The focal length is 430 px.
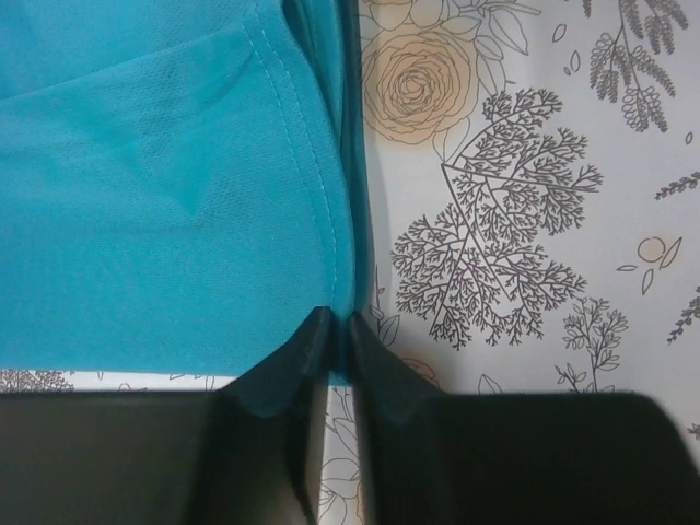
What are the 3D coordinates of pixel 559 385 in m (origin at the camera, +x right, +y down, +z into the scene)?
(0.070, 0.038, 0.136)

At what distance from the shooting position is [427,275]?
14.5 cm

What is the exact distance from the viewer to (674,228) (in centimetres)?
12.5

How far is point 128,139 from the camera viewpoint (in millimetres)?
168

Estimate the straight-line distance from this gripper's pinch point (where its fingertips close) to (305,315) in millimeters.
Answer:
13

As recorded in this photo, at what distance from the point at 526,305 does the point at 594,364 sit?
0.089ft

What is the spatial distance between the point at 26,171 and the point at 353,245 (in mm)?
149

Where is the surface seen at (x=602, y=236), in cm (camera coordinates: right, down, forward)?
(8.0, -0.9, 13.0)

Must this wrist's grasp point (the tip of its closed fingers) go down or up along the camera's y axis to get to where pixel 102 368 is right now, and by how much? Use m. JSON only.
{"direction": "down", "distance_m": 0.026}

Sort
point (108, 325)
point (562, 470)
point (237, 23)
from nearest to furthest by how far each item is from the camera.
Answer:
1. point (562, 470)
2. point (237, 23)
3. point (108, 325)

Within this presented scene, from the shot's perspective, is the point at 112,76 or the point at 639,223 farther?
the point at 112,76

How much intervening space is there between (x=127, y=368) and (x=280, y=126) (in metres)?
0.12

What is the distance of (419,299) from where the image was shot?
0.15 m

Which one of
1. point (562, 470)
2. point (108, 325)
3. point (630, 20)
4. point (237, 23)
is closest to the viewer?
point (562, 470)

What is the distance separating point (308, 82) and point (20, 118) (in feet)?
0.43

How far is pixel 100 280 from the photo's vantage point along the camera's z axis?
0.585 ft

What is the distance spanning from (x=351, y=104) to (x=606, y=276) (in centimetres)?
9.9

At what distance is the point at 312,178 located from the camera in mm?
149

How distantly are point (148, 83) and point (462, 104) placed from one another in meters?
0.12

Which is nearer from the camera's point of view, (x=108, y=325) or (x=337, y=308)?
(x=337, y=308)

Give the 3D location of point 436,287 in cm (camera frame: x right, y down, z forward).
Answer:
(3.2, 0.7, 14.5)

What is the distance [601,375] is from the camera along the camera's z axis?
0.435ft

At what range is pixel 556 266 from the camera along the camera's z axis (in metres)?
0.13

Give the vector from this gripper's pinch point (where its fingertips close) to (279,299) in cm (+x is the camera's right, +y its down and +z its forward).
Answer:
(-2.1, -0.6, 0.8)

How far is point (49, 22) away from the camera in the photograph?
179mm

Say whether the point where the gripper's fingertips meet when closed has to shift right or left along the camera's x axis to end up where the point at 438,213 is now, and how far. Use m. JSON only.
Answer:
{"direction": "right", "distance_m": 0.034}
